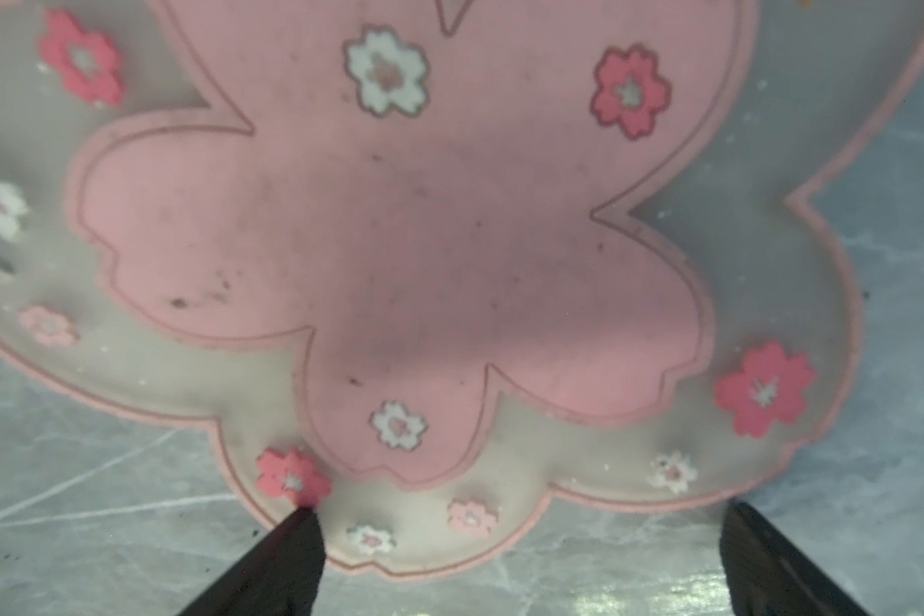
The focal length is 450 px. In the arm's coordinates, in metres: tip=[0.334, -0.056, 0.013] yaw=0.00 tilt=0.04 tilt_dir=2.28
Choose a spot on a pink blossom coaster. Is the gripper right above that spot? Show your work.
Pink blossom coaster: at (372, 180)
Going straight down, the gripper lands at: (514, 513)
Offset right in the image ≈ -0.020 m
Offset up in the image ≈ 0.069 m
Image right, in the arm's axes = (cos(yaw), sin(yaw)) = (cos(0.00), sin(0.00)) = (1.000, 0.000)
Image up, in the arm's axes = (-sin(yaw), cos(yaw)) = (0.000, 1.000)
Move = offset right × image right + offset up × image up = -0.020 × (1.000, 0.000) + 0.069 × (0.000, 1.000) = (-0.020, 0.069) m
Target = tip + move = (0.334, -0.056) + (-0.020, 0.069) = (0.314, 0.013) m
Distance to move = √((-0.020)² + 0.069²) = 0.072 m
Lined up (within 0.02 m)? 0.072 ≥ 0.02, so no
